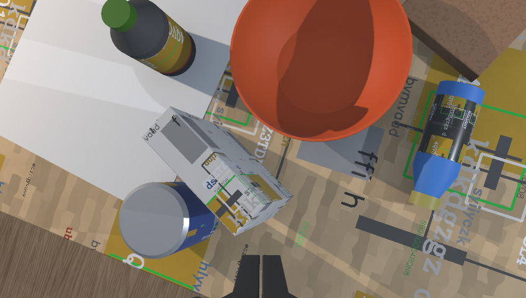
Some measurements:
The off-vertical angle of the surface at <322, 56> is 90°.
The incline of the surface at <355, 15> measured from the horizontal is 48°.
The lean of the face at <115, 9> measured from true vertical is 90°.
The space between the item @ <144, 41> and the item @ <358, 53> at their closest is 6.6 cm.
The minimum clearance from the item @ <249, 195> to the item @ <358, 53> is 3.8 cm.
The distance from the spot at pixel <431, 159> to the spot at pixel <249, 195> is 20.5 cm.
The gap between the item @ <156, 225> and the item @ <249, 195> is 2.9 cm.
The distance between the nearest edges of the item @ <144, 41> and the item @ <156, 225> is 13.2 cm.
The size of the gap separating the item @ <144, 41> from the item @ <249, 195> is 8.8 cm.
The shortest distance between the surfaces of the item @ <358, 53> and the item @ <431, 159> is 4.2 cm.
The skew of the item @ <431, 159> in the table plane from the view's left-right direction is 71°.
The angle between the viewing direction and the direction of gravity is 12°.
